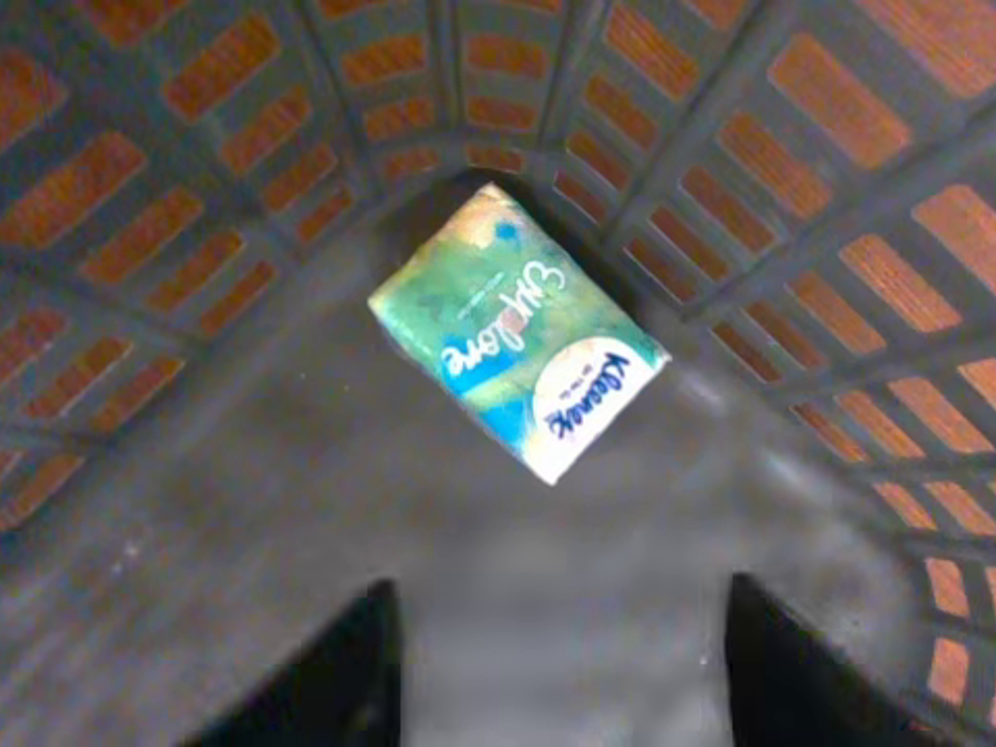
**If the fingertips moved straight toward the basket located at (x=899, y=247) and could travel 20 centimeters, would they fall short of it? Write 1 for yes and 0 for no.**
0

**is the tissue pack located at (x=517, y=330) on the right of the claw? Write 1 for yes and 0 for no.**
0

**quick depth q: does the tissue pack located at (x=517, y=330) need to go farther from the cam or closer to the cam to get to the basket located at (x=899, y=247)?**
closer

